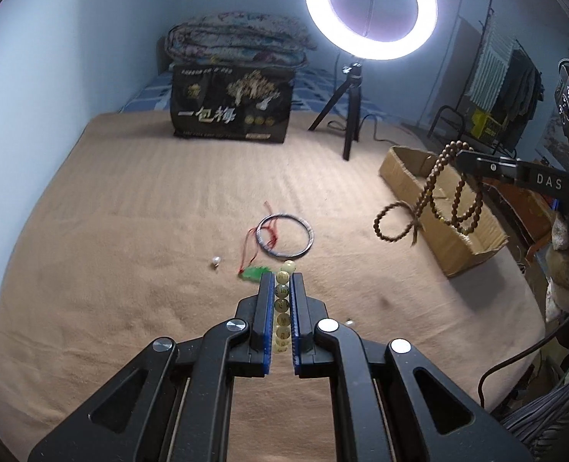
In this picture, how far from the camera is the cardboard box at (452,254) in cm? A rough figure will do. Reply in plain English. 28 cm from the camera.
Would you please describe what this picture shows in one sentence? A robot gripper holds a strand of pale beads over a brown-covered table with a ring, a red cord and boxes on it, while another gripper at the right holds brown beads near an open box.
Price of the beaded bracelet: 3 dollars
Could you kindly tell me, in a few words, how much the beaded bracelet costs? 3 dollars
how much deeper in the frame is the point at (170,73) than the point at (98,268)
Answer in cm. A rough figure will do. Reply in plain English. Depth difference is 63 cm.
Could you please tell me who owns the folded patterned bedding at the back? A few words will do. The photo can't show that.
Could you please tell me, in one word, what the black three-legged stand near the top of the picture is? Tripod
